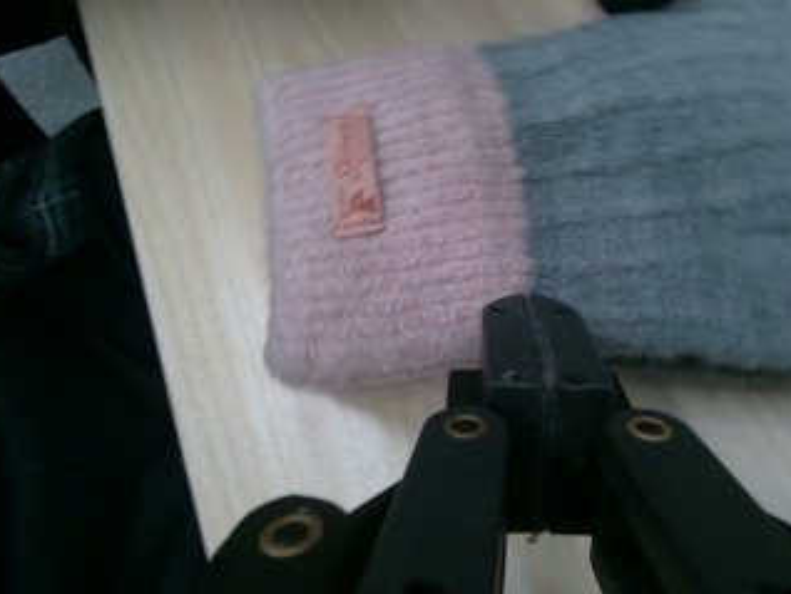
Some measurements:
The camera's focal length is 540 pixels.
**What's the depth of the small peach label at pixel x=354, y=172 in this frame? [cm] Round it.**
12 cm

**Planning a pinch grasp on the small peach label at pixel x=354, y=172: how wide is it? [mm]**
11 mm

